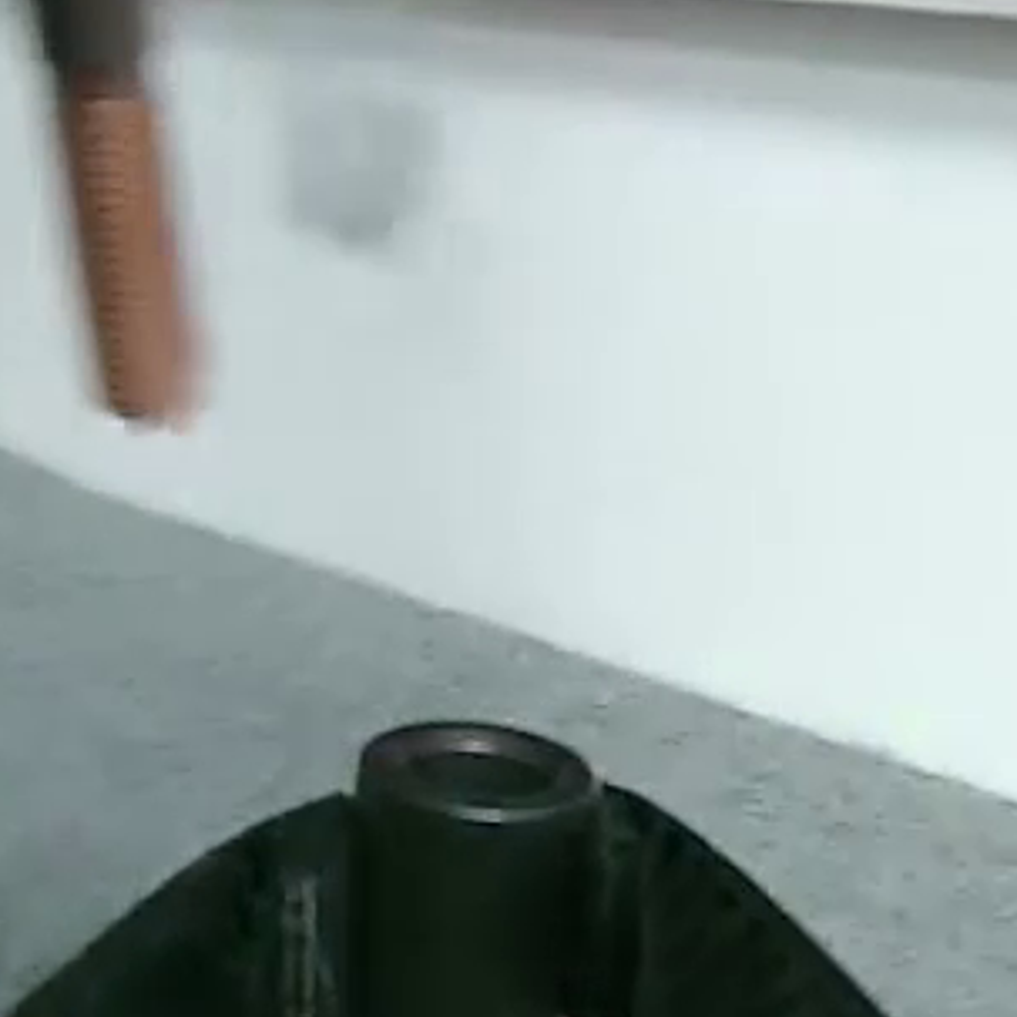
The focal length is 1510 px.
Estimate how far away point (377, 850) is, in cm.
11.1
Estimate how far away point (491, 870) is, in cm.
10.9
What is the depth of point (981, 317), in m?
0.453
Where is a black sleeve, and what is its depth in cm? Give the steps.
Position in the image: (444, 961)
Opposite edges: (322, 970), (583, 979)
Size in the image = √((583 - 322)² + (979 - 970)²) = 261 px
True size ≈ 2.0 cm
Depth = focal length · true size / size in the image = 1510 · 2.0 / 261 = 11.6 cm
